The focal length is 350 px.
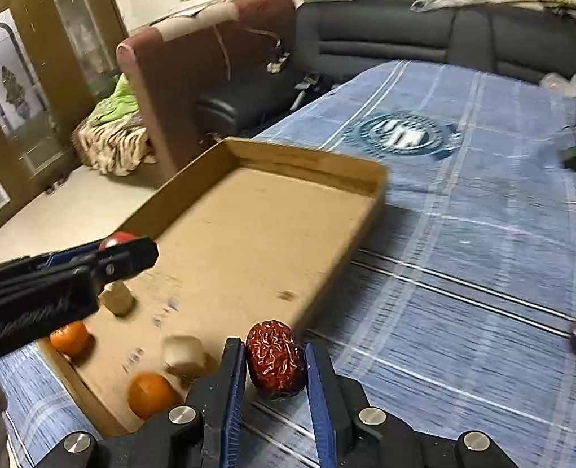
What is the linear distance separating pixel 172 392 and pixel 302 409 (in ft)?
0.274

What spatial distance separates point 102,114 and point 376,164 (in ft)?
7.865

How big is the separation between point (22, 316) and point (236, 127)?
53.53 inches

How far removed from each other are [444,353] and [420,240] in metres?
0.107

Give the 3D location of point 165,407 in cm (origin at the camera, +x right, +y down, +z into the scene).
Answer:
(-7.5, 10.7, 18.6)

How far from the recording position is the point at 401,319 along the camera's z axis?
0.229m

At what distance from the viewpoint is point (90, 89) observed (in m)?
2.692

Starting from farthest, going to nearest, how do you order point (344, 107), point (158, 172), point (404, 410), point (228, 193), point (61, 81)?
point (61, 81)
point (158, 172)
point (344, 107)
point (228, 193)
point (404, 410)

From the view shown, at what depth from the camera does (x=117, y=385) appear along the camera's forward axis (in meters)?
0.219

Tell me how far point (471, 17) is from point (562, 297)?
1.239 metres

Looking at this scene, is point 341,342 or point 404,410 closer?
point 404,410

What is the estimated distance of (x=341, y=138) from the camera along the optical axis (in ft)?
1.431

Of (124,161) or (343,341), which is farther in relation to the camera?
(124,161)

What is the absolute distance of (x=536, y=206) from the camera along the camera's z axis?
280 mm

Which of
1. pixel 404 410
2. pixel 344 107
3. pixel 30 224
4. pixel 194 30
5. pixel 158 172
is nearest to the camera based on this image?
pixel 404 410

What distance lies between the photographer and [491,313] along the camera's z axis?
0.705 feet

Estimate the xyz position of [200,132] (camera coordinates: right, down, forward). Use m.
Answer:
(-0.411, -0.489, 1.571)

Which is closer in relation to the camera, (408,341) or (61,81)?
(408,341)

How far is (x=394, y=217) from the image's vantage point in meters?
0.308

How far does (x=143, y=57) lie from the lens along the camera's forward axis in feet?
3.968

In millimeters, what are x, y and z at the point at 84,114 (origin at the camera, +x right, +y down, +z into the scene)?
(-1895, -1168, 2730)

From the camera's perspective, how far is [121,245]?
0.561 ft

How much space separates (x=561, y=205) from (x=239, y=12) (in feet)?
5.325
